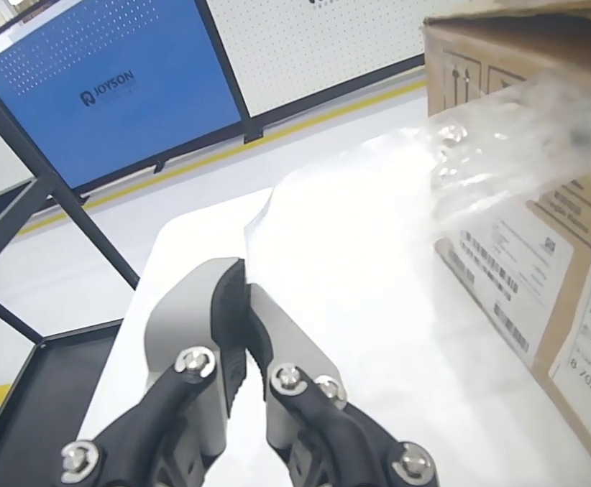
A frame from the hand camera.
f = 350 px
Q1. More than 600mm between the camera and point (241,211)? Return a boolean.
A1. false

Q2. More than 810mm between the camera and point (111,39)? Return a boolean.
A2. true

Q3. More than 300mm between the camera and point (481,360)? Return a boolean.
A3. false

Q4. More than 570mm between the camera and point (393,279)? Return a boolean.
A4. false

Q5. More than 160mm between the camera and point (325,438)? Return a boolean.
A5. false

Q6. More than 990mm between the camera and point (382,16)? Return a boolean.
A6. true

